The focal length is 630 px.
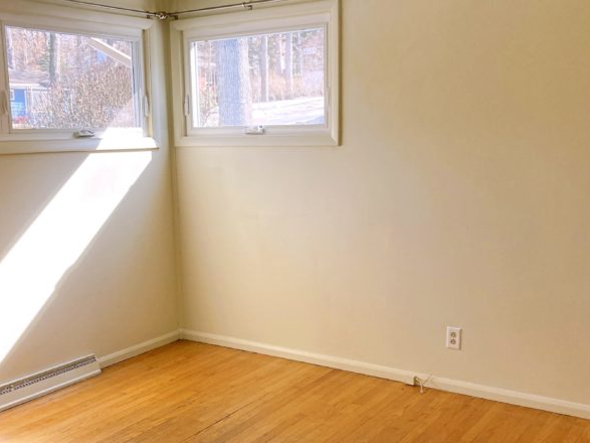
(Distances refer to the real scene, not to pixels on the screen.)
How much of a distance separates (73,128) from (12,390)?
1453mm

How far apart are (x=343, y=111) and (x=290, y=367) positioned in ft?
4.98

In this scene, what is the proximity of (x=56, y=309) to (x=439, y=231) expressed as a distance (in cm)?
212

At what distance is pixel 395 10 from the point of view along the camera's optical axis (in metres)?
3.26

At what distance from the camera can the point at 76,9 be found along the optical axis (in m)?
3.44

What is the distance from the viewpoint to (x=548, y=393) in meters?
3.12

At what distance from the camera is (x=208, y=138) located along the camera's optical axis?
157 inches

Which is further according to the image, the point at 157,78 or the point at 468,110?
the point at 157,78

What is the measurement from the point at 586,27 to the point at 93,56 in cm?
258

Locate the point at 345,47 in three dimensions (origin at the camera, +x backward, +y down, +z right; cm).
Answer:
(-344, -94, 27)

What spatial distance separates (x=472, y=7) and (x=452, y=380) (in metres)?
1.88

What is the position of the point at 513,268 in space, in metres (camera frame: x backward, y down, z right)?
(-3.13, 0.23, 1.06)

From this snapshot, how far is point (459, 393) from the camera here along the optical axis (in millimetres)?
3325

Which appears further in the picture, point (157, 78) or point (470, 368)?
point (157, 78)

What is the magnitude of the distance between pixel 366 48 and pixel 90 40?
5.20 feet

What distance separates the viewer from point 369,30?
3.35 metres

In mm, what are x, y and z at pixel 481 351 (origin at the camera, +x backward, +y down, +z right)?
(-3265, 664, 951)

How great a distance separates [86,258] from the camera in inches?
141

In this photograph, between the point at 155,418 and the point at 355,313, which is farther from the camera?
the point at 355,313

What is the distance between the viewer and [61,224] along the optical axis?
135 inches

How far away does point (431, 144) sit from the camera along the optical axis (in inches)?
128
